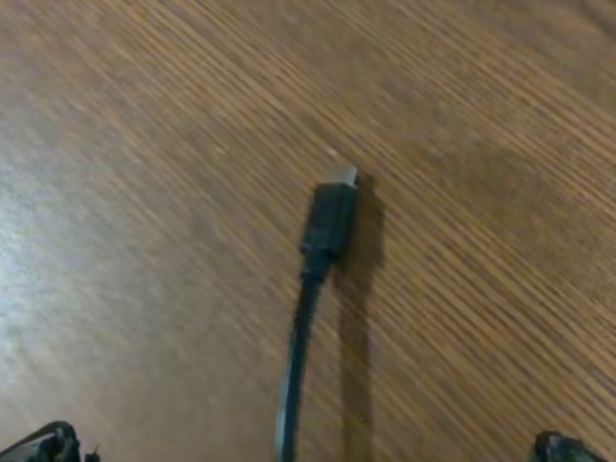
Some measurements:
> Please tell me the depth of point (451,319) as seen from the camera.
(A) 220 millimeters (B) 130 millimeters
(B) 130 millimeters
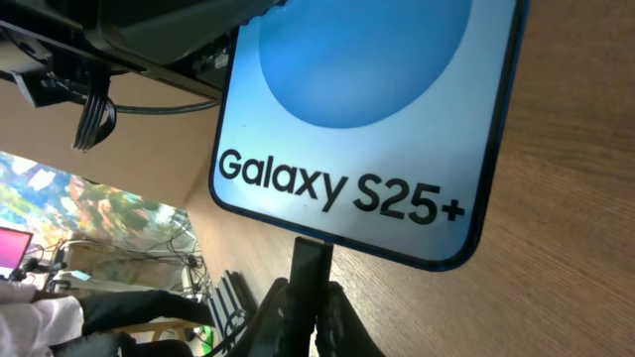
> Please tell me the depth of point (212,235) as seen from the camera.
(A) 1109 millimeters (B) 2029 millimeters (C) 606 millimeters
(C) 606 millimeters
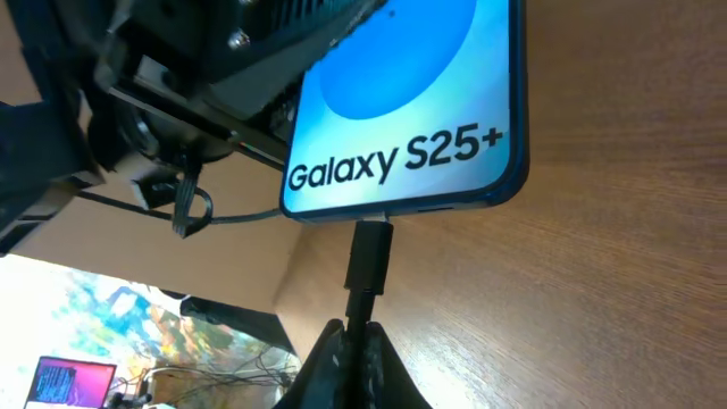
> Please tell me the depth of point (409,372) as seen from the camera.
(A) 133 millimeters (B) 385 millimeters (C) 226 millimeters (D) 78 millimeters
(B) 385 millimeters
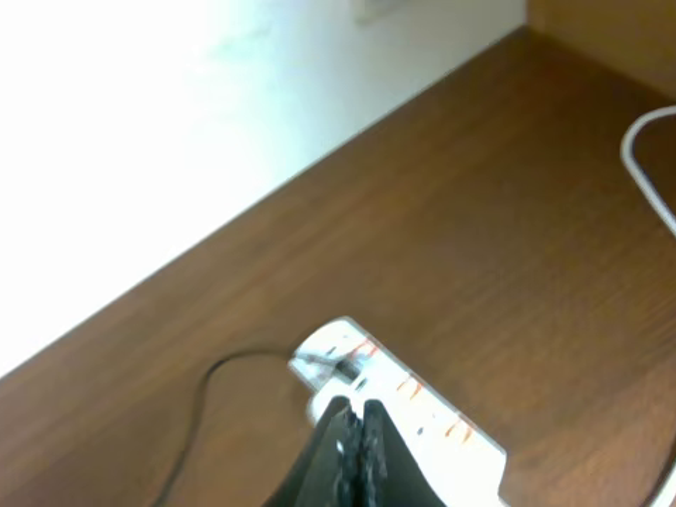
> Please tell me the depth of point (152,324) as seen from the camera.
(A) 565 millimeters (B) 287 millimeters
(A) 565 millimeters
